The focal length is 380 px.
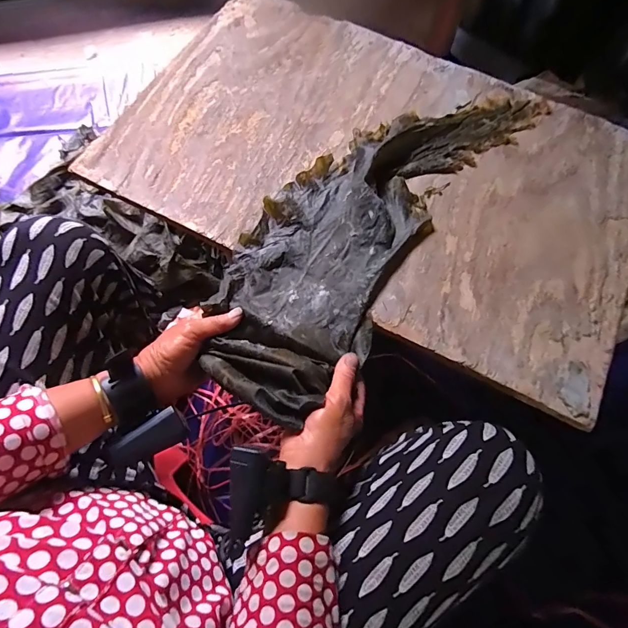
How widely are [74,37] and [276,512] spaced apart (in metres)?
1.51

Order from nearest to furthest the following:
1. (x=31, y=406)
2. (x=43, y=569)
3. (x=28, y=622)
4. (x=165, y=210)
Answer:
(x=28, y=622)
(x=43, y=569)
(x=31, y=406)
(x=165, y=210)

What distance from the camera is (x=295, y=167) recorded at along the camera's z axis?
20.45 inches

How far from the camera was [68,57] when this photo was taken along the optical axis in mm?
1139

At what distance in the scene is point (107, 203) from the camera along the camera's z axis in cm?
82.1

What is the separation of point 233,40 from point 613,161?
0.59 m

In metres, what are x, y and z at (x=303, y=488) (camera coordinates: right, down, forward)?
(-0.009, 0.148, 0.327)

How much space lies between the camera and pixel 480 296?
1.492 ft

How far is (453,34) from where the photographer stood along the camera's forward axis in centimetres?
104.4

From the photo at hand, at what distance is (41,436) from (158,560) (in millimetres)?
138

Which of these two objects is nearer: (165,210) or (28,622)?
(28,622)

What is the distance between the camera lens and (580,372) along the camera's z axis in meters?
0.42

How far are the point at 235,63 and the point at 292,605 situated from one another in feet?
2.24

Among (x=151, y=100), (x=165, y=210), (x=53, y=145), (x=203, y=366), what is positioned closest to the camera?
(x=203, y=366)

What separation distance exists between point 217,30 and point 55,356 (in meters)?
0.56

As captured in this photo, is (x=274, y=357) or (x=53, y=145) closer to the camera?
(x=274, y=357)

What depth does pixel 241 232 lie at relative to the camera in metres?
0.48

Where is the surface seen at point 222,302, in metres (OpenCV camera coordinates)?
(-0.100, -0.012, 0.417)

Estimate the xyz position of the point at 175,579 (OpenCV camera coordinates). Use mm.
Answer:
(-106, 204, 297)

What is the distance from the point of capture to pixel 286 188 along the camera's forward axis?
0.51m

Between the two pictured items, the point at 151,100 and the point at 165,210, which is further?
the point at 151,100

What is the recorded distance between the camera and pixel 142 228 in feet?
2.64

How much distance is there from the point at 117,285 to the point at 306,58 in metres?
0.45
